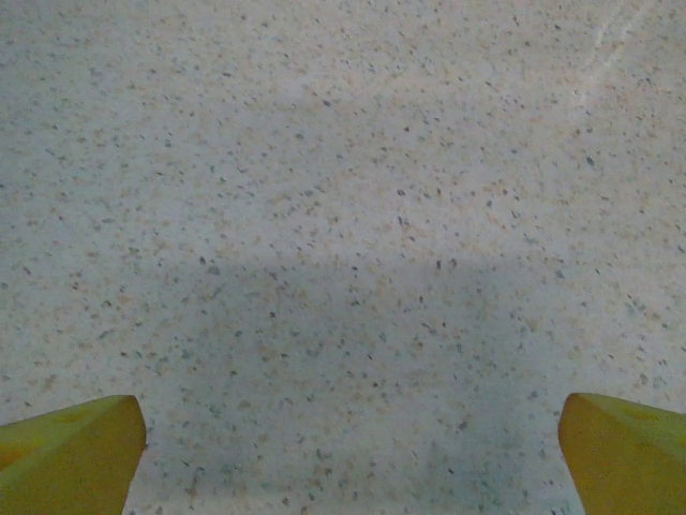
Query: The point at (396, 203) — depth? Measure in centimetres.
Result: 19.2
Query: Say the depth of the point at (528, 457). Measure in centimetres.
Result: 14.5
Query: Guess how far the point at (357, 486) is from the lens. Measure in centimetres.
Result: 14.0
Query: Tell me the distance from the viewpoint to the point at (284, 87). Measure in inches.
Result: 8.8
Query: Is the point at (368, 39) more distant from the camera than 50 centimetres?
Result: no
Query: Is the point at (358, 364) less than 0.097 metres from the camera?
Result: no
